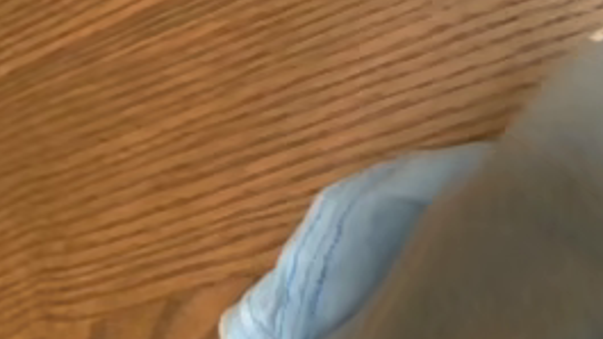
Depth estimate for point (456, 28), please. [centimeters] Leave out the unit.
21.0

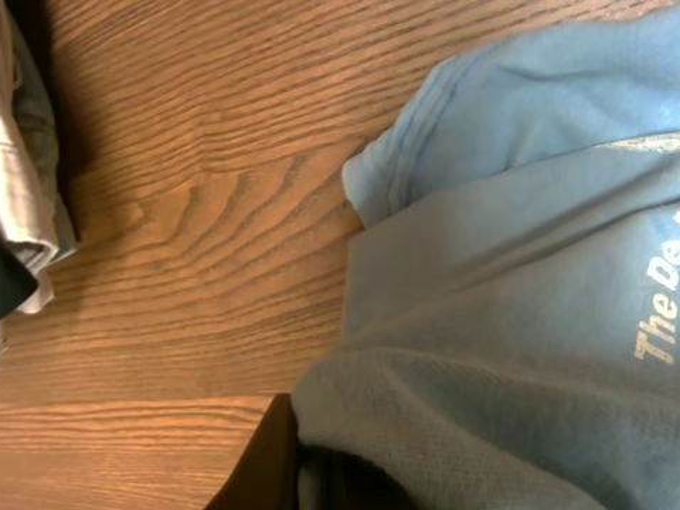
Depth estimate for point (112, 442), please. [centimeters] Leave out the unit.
31.5

